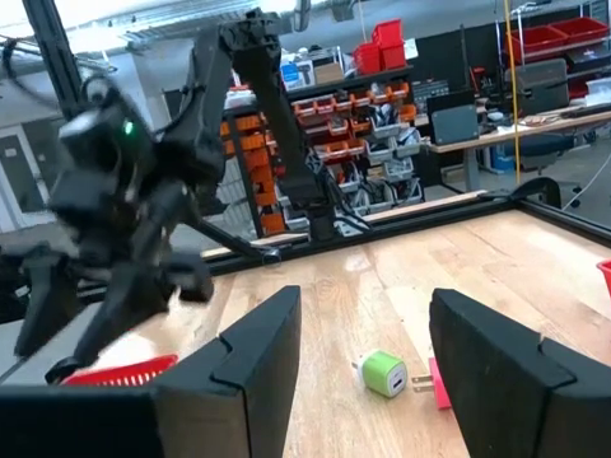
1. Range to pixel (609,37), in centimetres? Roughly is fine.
Around 351 cm.
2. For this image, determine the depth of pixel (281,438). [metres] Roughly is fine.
Maybe 0.08 m.
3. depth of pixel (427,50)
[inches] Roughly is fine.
Maybe 147 in.
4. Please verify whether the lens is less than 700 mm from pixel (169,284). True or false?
True.
